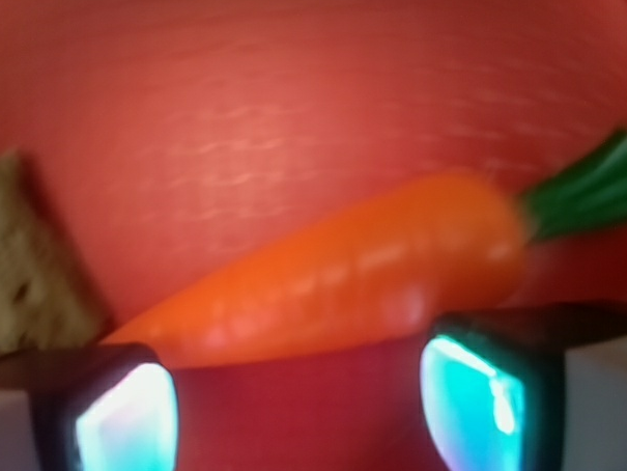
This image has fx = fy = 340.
<question>Distance of the carrot located at column 340, row 285 from the lens?</question>
<answer>roughly 6.9 centimeters</answer>
